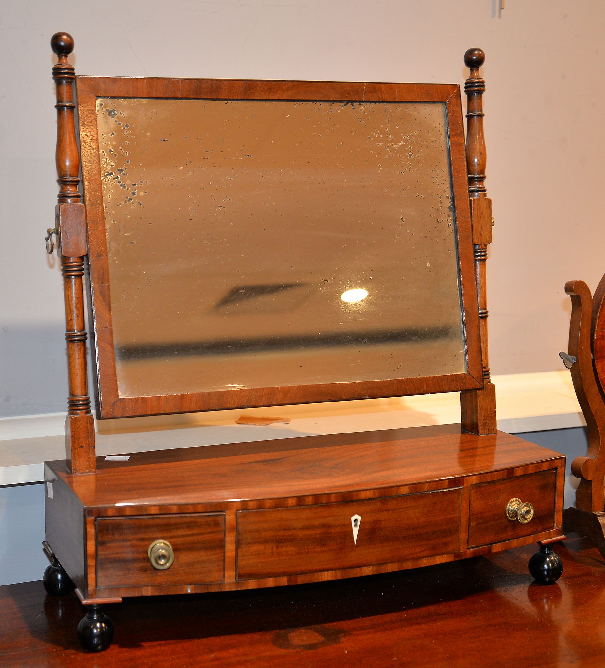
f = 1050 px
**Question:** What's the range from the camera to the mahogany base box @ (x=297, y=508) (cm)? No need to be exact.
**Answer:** The mahogany base box @ (x=297, y=508) sits about 108 centimetres away.

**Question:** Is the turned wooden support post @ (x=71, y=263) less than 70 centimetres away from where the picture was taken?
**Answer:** no

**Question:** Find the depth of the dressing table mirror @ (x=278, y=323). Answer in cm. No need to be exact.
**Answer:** About 119 centimetres from the camera.

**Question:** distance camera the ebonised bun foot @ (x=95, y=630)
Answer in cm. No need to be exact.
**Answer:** It's about 107 centimetres away.

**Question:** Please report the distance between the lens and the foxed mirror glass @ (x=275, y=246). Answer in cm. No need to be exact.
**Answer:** I'd estimate 119 centimetres.

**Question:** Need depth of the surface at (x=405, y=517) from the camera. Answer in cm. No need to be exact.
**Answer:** I'd say 112 centimetres.

